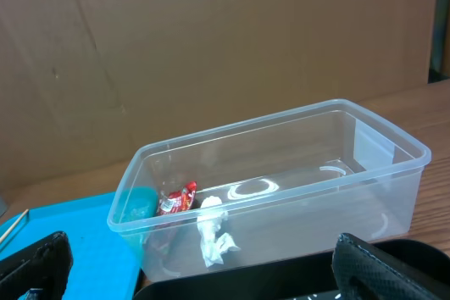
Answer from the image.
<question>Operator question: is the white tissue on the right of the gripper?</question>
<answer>Yes.</answer>
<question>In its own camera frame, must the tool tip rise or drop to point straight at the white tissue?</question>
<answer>down</answer>
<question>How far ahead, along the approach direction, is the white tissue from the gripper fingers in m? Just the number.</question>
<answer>0.147</answer>
